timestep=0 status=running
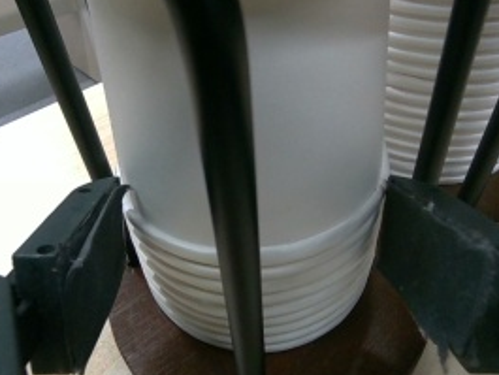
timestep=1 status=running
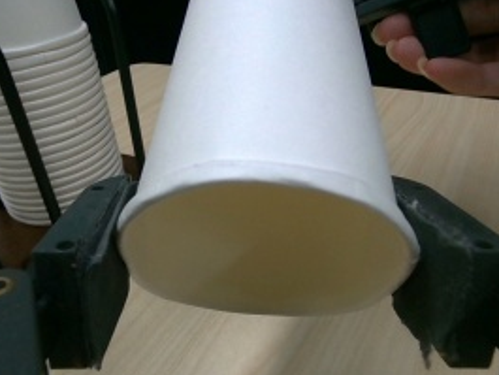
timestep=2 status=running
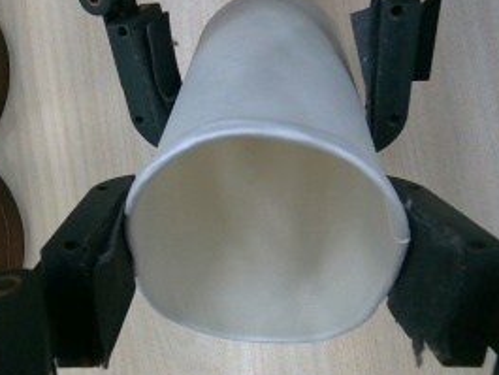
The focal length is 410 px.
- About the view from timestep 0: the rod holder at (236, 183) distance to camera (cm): 4
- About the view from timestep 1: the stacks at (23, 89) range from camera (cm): 18
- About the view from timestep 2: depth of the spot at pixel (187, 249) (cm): 8
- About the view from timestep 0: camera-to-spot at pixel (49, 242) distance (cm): 6
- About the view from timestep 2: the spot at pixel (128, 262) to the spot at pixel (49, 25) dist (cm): 20
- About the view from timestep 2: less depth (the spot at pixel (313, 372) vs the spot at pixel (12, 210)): spot at pixel (313, 372)
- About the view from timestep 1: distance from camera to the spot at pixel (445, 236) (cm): 7
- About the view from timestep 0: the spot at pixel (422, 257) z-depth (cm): 8
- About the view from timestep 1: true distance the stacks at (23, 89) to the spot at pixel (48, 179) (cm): 4
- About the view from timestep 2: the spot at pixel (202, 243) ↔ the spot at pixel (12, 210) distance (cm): 18
